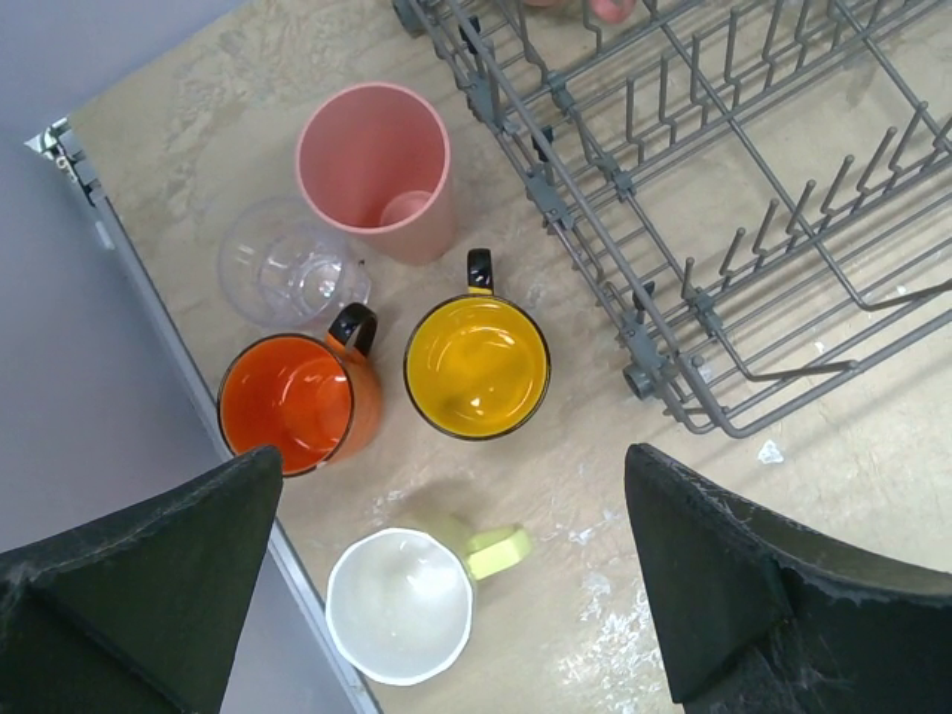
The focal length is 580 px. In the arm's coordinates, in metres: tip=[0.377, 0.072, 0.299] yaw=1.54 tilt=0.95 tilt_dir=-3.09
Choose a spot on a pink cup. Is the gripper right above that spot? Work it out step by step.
Pink cup: pixel (375, 148)
Spot straight below the gripper: (511, 441)
Offset right in the image ≈ -0.083 m
Offset up in the image ≈ 0.188 m
Image right, in the arm's axes = (cos(yaw), sin(yaw)) = (cos(1.54), sin(1.54)) = (0.031, 1.000)
Image up, in the arm's axes = (-sin(yaw), cos(yaw)) = (-1.000, 0.031)
Move = offset right * image right + offset up * image up = -0.083 * (0.031, 1.000) + 0.188 * (-1.000, 0.031) = (-0.191, -0.077) m
New position = tip + move = (0.377, 0.072) + (-0.191, -0.077) = (0.186, -0.005) m
Distance to move = sqrt((-0.191)^2 + (-0.077)^2) = 0.206 m
Lined up (within 0.02 m)? 0.206 >= 0.02, so no
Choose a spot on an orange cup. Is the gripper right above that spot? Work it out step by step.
Orange cup: pixel (299, 393)
Spot straight below the gripper: (511, 441)
Offset right in the image ≈ -0.158 m
Offset up in the image ≈ 0.035 m
Image right, in the arm's axes = (cos(yaw), sin(yaw)) = (cos(1.54), sin(1.54)) = (0.031, 1.000)
Image up, in the arm's axes = (-sin(yaw), cos(yaw)) = (-1.000, 0.031)
Move = offset right * image right + offset up * image up = -0.158 * (0.031, 1.000) + 0.035 * (-1.000, 0.031) = (-0.040, -0.157) m
New position = tip + move = (0.377, 0.072) + (-0.040, -0.157) = (0.337, -0.085) m
Distance to move = sqrt((-0.040)^2 + (-0.157)^2) = 0.162 m
Lined up (within 0.02 m)? 0.162 >= 0.02, so no
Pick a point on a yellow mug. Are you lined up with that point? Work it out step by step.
Yellow mug: pixel (402, 588)
Spot straight below the gripper: (511, 441)
Offset right in the image ≈ -0.080 m
Offset up in the image ≈ -0.107 m
Image right, in the arm's axes = (cos(yaw), sin(yaw)) = (cos(1.54), sin(1.54)) = (0.031, 1.000)
Image up, in the arm's axes = (-sin(yaw), cos(yaw)) = (-1.000, 0.031)
Move = offset right * image right + offset up * image up = -0.080 * (0.031, 1.000) + (-0.107) * (-1.000, 0.031) = (0.105, -0.083) m
New position = tip + move = (0.377, 0.072) + (0.105, -0.083) = (0.482, -0.011) m
Distance to move = sqrt(0.105^2 + (-0.083)^2) = 0.134 m
Lined up (within 0.02 m)? 0.134 >= 0.02, so no
